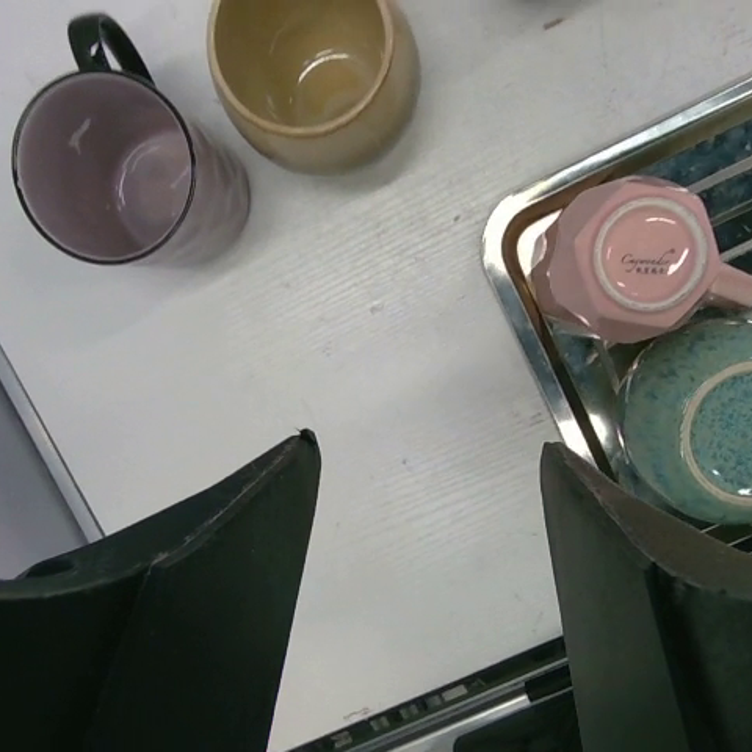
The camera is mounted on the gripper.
Operator: Is the purple mug @ <121, 180> less or more of a hazard to an arm working on the left side of the view than to one on the right?
Robot: more
Operator: To widen the gap between the purple mug @ <121, 180> and the brown mug @ <315, 79> by nudging only the brown mug @ <315, 79>, which side of the brown mug @ <315, 79> do you touch, right or left, in the camera's view?
Robot: left
